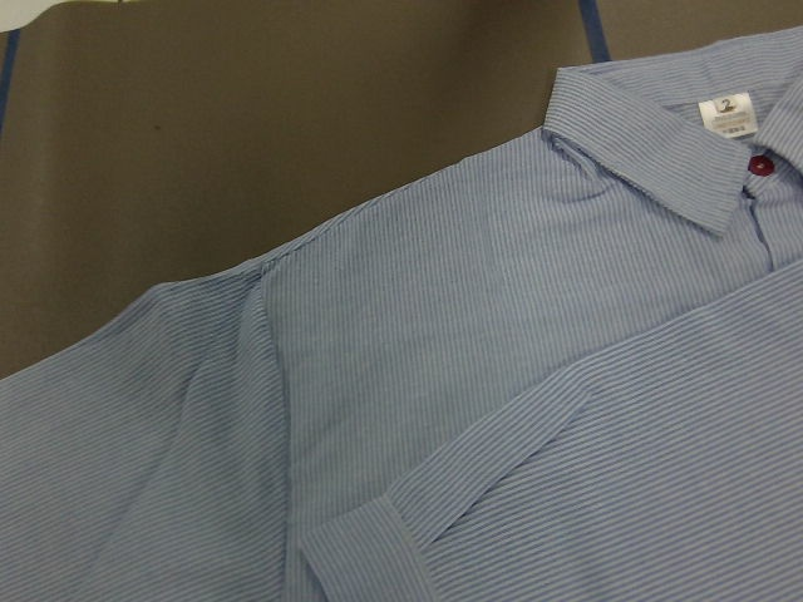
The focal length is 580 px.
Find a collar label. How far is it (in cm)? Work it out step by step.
Pixel: (729, 116)
Edge pixels: (704, 123), (752, 111)
Size in the image = √((752 − 704)² + (123 − 111)²) = 49 px
Real size ≈ 2.5 cm
Depth = focal length × real size ÷ size in the image = 580 × 2.5 ÷ 49 = 29.6 cm
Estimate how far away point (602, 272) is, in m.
0.30
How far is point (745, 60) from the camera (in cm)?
32.6
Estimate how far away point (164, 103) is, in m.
0.37
